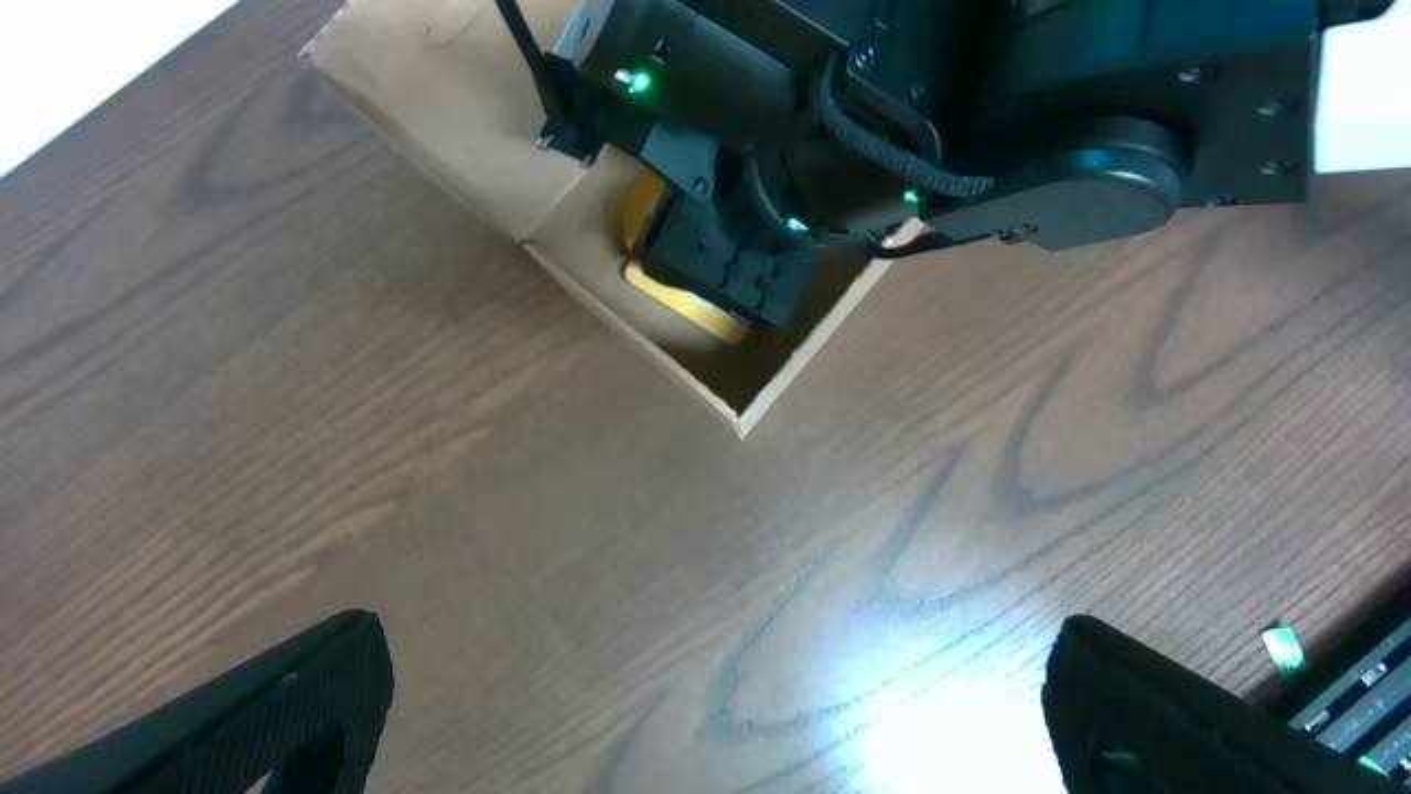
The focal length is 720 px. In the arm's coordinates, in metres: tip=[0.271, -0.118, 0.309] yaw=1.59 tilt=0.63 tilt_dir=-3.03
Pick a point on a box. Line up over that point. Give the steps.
Box: pixel (419, 58)
Going straight down, the gripper lands at: (744, 553)
Gap right in the image: about -0.168 m
Gap up in the image: about 0.254 m
Image right, in the arm's axes = (cos(yaw), sin(yaw)) = (cos(1.59), sin(1.59)) = (-0.019, 1.000)
Image up, in the arm's axes = (-sin(yaw), cos(yaw)) = (-1.000, -0.019)
Move = gap right * image right + gap up * image up = -0.168 * (-0.019, 1.000) + 0.254 * (-1.000, -0.019) = (-0.251, -0.173) m
Target = tip + move = (0.271, -0.118) + (-0.251, -0.173) = (0.020, -0.291) m
Length of the move = sqrt((-0.251)^2 + (-0.173)^2) = 0.305 m
Lined up before moving (within 0.02 m)? 0.305 >= 0.02, so no
